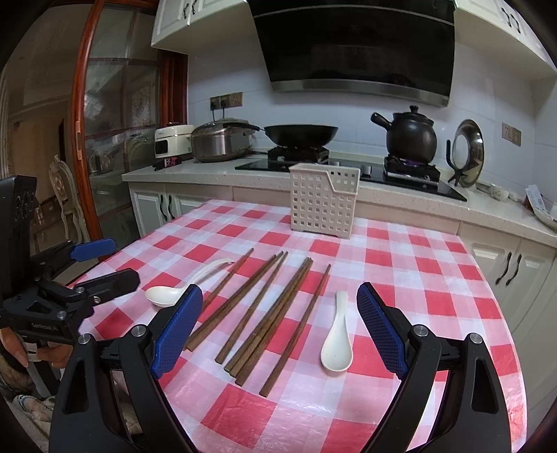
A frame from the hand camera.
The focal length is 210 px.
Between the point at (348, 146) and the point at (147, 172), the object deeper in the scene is the point at (348, 146).
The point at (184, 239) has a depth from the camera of 0.471 m.
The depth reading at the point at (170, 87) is 1.171 m.
